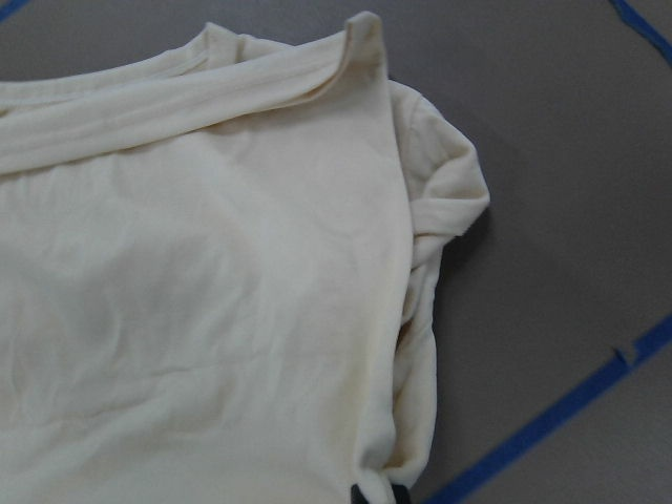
**please estimate depth for the shirt at x=210, y=293
Roughly is fine.**
0.25 meters.

**Given 0.16 meters, is pixel x=317, y=370 nearer the camera than that? True or false?**
False.

**Is pixel x=464, y=91 less than 0.1 meters from the camera? True or false?**
False.

**Work out how far pixel x=317, y=319 is from the camera's viewpoint. Roughly is fine.**
0.24 meters.

**Estimate how far from the lens pixel x=563, y=253 is. Roughly is fine.**
0.25 meters.

**Tell me how far into the scene pixel x=309, y=185 sits, measured from the camera. Roughly is fine.**
0.26 meters.

**Let me know the depth of pixel x=446, y=341. Roughly is fine.**
0.25 meters.

